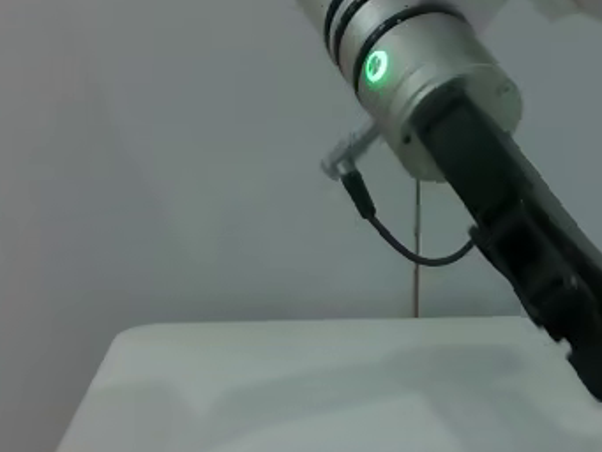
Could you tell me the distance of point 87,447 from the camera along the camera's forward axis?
2.015ft

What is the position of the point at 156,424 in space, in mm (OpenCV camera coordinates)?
(-85, 118, 639)

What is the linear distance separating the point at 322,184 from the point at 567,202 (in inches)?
7.10

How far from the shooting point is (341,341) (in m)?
0.750

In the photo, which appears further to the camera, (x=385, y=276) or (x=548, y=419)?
(x=385, y=276)

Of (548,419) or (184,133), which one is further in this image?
(184,133)

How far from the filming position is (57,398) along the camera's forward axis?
32.32 inches

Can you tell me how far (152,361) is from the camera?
0.723 metres

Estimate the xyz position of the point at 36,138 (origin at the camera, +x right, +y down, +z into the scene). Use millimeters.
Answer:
(-181, -60, 760)

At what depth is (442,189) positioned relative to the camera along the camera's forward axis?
2.527ft

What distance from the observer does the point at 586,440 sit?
605 mm

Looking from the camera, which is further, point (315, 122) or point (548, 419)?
point (315, 122)

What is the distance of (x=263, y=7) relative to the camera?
0.731 metres

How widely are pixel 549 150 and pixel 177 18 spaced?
275 mm

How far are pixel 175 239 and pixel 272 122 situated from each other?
0.111 metres

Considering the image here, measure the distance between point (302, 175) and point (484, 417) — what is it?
0.228 metres

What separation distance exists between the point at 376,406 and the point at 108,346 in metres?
0.245

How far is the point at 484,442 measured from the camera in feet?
1.997

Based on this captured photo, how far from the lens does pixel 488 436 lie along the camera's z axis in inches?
24.22

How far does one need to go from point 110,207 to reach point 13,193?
6.6 centimetres

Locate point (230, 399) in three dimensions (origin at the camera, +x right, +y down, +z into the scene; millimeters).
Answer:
(-44, 108, 668)
